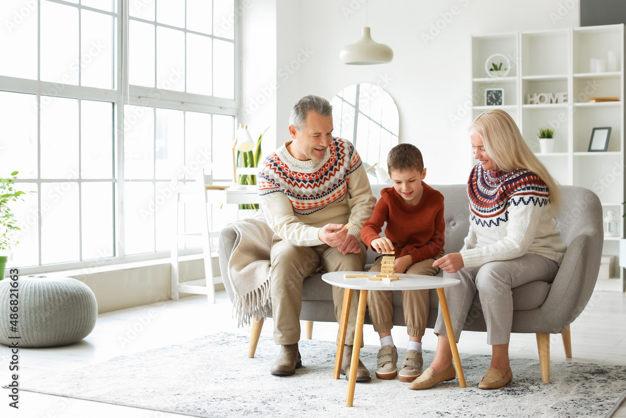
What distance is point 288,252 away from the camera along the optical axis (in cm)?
253

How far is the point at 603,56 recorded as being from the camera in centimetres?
495

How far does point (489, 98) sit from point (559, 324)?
318 centimetres

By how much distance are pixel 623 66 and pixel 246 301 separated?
11.8 feet

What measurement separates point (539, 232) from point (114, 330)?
7.17ft

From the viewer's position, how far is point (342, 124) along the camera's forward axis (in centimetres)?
589

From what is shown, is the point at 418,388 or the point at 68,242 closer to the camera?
the point at 418,388

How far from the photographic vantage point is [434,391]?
2.26m

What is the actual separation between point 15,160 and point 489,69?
348 cm

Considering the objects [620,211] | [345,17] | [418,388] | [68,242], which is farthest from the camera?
[345,17]

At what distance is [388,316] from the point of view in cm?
245

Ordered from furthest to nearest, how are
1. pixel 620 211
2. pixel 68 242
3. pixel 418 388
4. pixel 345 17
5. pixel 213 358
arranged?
1. pixel 345 17
2. pixel 620 211
3. pixel 68 242
4. pixel 213 358
5. pixel 418 388

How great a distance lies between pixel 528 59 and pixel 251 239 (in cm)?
332

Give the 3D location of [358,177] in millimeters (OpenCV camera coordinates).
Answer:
(184, -127, 2705)

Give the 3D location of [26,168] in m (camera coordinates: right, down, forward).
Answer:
(-1.64, -0.23, 3.83)

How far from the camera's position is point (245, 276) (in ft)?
8.79

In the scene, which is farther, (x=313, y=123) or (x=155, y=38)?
(x=155, y=38)

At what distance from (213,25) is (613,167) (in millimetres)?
3292

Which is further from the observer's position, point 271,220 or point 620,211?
point 620,211

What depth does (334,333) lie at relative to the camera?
3381 millimetres

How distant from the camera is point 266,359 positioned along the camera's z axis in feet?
9.14

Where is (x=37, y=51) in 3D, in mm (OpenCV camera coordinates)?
(-1597, -916, 3873)

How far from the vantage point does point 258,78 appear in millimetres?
5641
